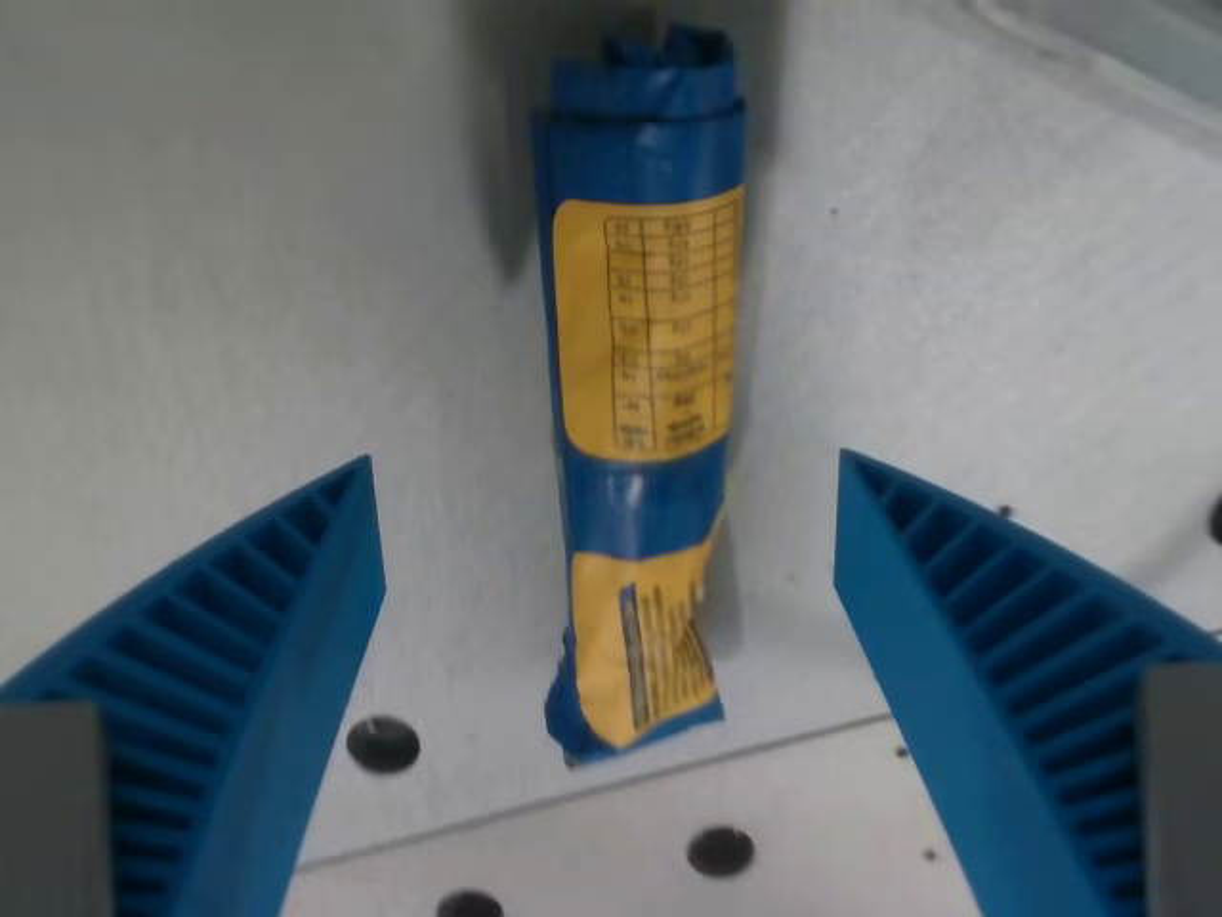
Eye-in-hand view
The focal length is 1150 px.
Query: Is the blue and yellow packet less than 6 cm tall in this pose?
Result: yep
